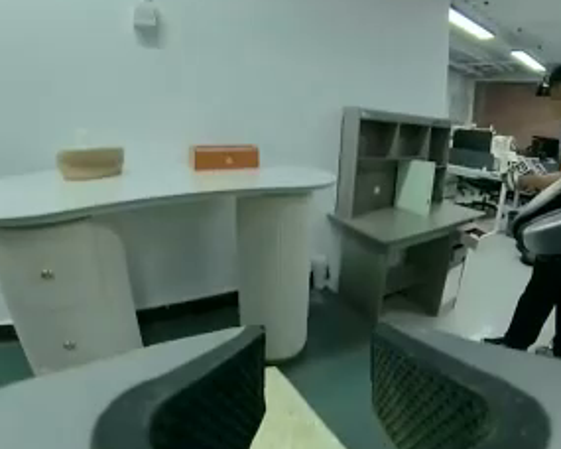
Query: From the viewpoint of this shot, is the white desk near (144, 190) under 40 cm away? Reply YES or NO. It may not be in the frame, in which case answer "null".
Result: NO
